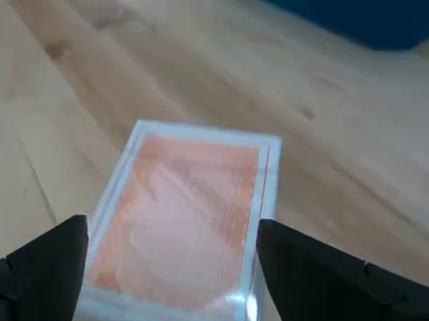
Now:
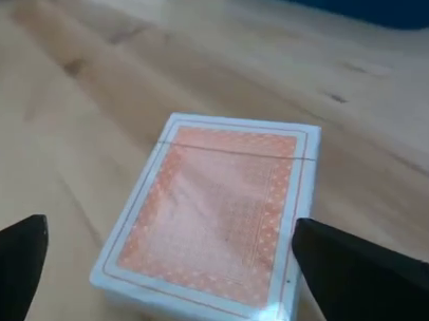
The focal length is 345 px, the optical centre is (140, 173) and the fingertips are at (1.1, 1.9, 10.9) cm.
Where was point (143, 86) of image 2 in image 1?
[124, 78]
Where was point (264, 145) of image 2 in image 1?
[230, 155]
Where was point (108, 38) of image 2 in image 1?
[94, 23]
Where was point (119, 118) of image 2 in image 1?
[97, 111]
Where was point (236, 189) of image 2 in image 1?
[203, 200]
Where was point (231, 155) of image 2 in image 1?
[199, 164]
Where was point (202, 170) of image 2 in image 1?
[171, 178]
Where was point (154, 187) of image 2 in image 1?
[123, 194]
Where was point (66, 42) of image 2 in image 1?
[51, 21]
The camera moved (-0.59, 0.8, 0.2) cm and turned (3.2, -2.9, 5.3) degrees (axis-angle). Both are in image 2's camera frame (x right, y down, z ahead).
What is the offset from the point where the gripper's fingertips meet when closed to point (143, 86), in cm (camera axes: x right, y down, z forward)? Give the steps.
Match in image 1: (124, 78)
Lens distortion: small
Without the rotation = (124, 78) rotated by (-3.2, 2.9, -5.3) degrees = (134, 100)
Shift in y = 100 - 86 = 14 px
Pixels from centre = 100 - 173 = -73 px
Depth = (focal length * move down - pixels from centre * move ahead) / shift = (345 * 0.8 - (-73) * 0.2) / 14 = (276 - (-14.6)) / 14 = 290.6 / 14 = 20.8 cm
Right of the camera = (x - centre x) * depth / focal length = (143 - 140) * 20.8 / 345 = 0.2 cm
Down from the camera = (y - centre y) * depth / focal length = (86 - 173) * 20.8 / 345 = -5.2 cm
Offset = (right, down, depth) - fingertips = (0.2, -5.2, 20.8) - (1.1, 1.9, 10.9) = (-0.9, -7.1, 9.9) cm
Would the fingertips close on that exact spot? no
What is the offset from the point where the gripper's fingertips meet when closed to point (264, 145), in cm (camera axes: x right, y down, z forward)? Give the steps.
Match in image 1: (230, 155)
Lens distortion: small
Without the rotation = (230, 155) rotated by (-3.2, 2.9, -5.3) degrees = (247, 165)
Shift in y = 165 - 145 = 20 px
Pixels from centre = 165 - 173 = -8 px
Depth = (focal length * move down - pixels from centre * move ahead) / shift = (345 * 0.8 - (-8) * 0.2) / 20 = (276 - (-1.6)) / 20 = 277.6 / 20 = 13.9 cm
Right of the camera = (x - centre x) * depth / focal length = (264 - 140) * 13.9 / 345 = 5.0 cm
Down from the camera = (y - centre y) * depth / focal length = (145 - 173) * 13.9 / 345 = -1.1 cm
Offset = (right, down, depth) - fingertips = (5.0, -1.1, 13.9) - (1.1, 1.9, 10.9) = (3.9, -3.0, 3.0) cm
Would the fingertips close on that exact spot? no
